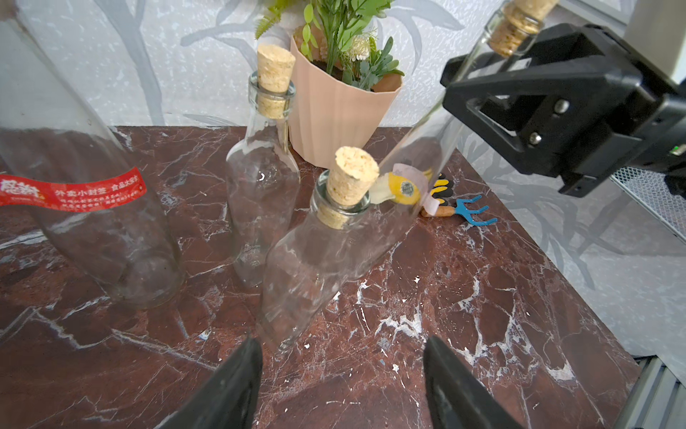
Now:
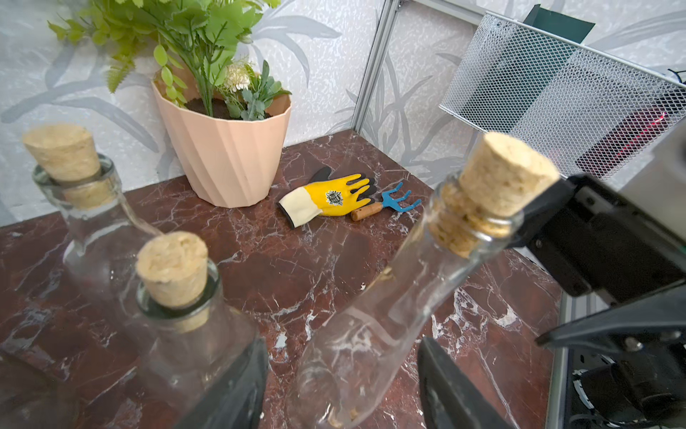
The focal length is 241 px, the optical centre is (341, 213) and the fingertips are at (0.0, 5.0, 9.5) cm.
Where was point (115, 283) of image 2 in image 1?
[261, 184]
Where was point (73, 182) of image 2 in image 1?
[272, 92]
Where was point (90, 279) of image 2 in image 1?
[244, 175]
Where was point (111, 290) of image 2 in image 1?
[254, 189]
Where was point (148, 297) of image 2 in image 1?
[323, 191]
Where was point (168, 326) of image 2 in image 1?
[326, 217]
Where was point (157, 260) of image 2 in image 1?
[349, 162]
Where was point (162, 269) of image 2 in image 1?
[352, 168]
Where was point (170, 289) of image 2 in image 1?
[353, 186]
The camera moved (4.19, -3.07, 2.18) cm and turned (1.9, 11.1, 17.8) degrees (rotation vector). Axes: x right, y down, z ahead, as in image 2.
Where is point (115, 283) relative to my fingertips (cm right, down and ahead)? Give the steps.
Match in image 1: (261, 184)
Lens distortion: small
With the camera's turn undone = (261, 184) rotated by (-1.9, -11.1, -17.8) degrees = (201, 225)
Parallax in x = 201 - 115 = 86 px
Pixels from centre = 201 - 341 = -140 px
Depth = (focal length * move right - pixels from centre * move ahead) / parallax = (241 * 4.19 - (-140) * 2.18) / 86 = (1009.79 - (-305.2)) / 86 = 1314.99 / 86 = 15.3 cm
Right of the camera ≈ -14.4 cm
Down from the camera ≈ 4.2 cm
From the fingertips = (right, down, depth) - fingertips = (-14.4, 4.2, 15.3) - (0.0, 5.0, 9.5) = (-14.4, -0.8, 5.8) cm
Would closing now pinch that exact spot? no
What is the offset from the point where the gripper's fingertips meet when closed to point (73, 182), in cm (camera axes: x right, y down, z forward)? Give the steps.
Match in image 1: (272, 92)
Lens distortion: small
With the camera's turn undone = (272, 92) rotated by (-1.9, -11.1, -17.8) degrees = (183, 127)
Parallax in x = 183 - 73 = 110 px
Pixels from centre = 183 - 341 = -158 px
Depth = (focal length * move right - pixels from centre * move ahead) / parallax = (241 * 4.19 - (-158) * 2.18) / 110 = (1009.79 - (-344.44)) / 110 = 1354.23 / 110 = 12.3 cm
Right of the camera = (x - centre x) * depth / focal length = (73 - 341) * 12.3 / 241 = -13.7 cm
Down from the camera = (y - centre y) * depth / focal length = (182 - 213) * 12.3 / 241 = -1.6 cm
From the fingertips = (right, down, depth) - fingertips = (-13.7, -1.6, 12.3) - (0.0, 5.0, 9.5) = (-13.7, -6.6, 2.8) cm
Would closing now pinch that exact spot? no
